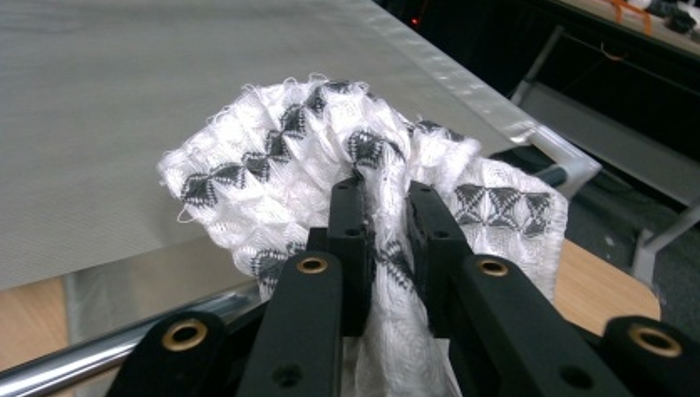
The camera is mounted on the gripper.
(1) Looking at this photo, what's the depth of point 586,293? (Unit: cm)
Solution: 37.7 cm.
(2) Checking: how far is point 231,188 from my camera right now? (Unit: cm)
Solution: 11.4 cm.
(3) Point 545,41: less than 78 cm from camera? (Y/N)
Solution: N.
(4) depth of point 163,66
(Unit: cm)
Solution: 18.3 cm.
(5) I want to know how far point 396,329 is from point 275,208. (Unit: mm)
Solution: 56 mm.
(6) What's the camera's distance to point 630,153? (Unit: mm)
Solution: 1334 mm.
